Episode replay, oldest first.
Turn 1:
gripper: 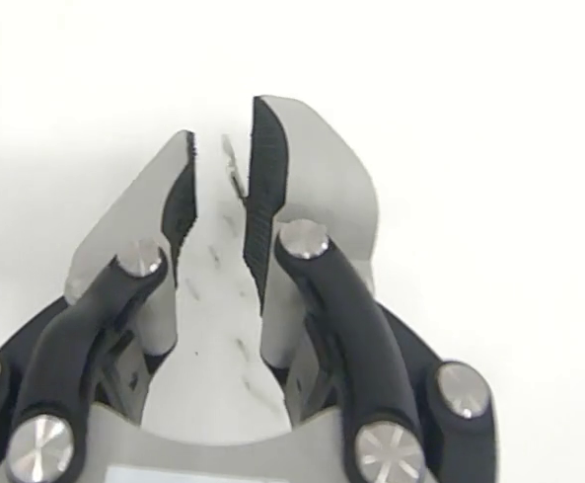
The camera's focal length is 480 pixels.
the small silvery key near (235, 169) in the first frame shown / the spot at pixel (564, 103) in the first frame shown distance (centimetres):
11.8
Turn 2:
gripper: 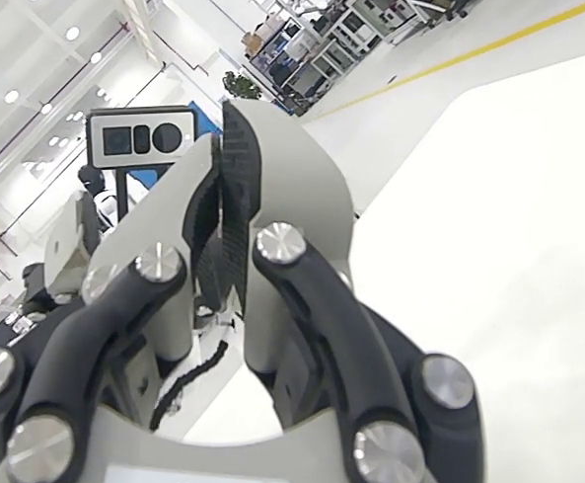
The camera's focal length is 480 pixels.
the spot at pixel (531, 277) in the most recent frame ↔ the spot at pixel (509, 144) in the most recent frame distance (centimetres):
17.8
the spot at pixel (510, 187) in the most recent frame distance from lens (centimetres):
42.4
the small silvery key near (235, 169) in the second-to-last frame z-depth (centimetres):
15.0
